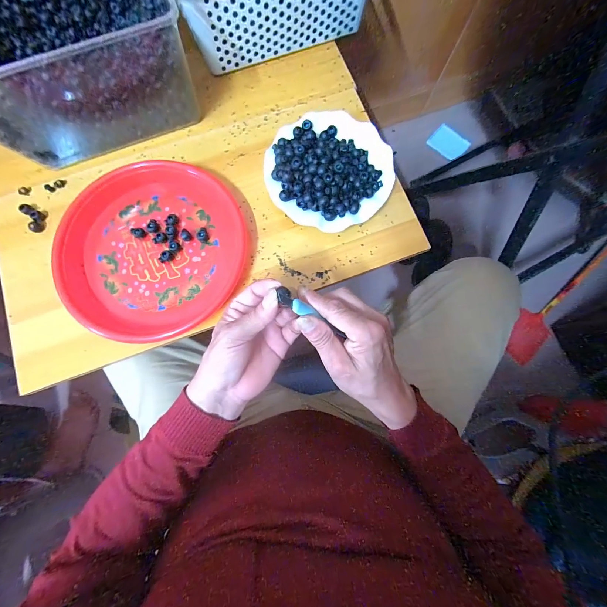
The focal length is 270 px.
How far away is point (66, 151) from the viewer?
39.7 centimetres

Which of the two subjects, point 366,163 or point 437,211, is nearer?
point 366,163

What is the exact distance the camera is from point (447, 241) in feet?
3.070

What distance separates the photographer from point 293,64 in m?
0.449

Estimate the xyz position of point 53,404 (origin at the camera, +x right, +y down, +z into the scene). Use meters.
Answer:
(-0.767, 0.311, 0.819)

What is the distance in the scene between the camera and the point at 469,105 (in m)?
0.888

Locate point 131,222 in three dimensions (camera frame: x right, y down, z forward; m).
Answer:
(-0.254, -0.120, 0.394)

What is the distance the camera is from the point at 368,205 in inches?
15.00

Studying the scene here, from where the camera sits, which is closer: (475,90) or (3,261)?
(3,261)

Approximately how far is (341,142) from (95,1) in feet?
1.432

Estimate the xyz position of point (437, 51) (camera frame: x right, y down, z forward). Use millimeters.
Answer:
(405, -762, 808)

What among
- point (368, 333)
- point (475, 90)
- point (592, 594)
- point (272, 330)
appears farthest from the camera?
point (475, 90)

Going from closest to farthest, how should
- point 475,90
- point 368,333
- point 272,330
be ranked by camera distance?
point 368,333
point 272,330
point 475,90

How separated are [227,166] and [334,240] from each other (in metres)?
0.204

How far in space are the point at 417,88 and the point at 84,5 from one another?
89.6 cm

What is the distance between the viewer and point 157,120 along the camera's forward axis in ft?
1.318

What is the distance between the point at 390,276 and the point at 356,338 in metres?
0.703

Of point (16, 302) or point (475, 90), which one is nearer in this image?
point (16, 302)

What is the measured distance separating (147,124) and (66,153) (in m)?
0.128

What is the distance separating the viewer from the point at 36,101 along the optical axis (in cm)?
32.7

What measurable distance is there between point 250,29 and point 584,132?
1.980 feet

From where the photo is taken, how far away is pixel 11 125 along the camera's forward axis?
1.115 feet

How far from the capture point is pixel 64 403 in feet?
2.735
